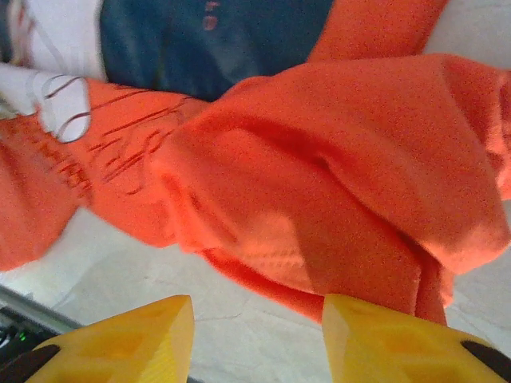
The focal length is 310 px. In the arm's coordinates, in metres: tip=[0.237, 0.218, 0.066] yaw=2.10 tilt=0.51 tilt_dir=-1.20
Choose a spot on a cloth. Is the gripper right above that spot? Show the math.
Cloth: pixel (345, 175)
Spot straight below the gripper: (318, 227)
Gap right in the picture ≈ 0.016 m
Gap up in the picture ≈ 0.038 m
Picture right, in the arm's axes = (cos(yaw), sin(yaw)) = (cos(2.10), sin(2.10)) = (-0.505, 0.863)
Picture up, in the arm's axes = (-sin(yaw), cos(yaw)) = (-0.863, -0.505)
Move = gap right × picture right + gap up × picture up = 0.016 × (-0.505, 0.863) + 0.038 × (-0.863, -0.505) = (-0.041, -0.005) m
New position = tip + move = (0.237, 0.218) + (-0.041, -0.005) = (0.196, 0.213) m
Distance to move = √((-0.041)² + (-0.005)²) = 0.041 m
Lined up (within 0.02 m)? 0.041 ≥ 0.02, so no
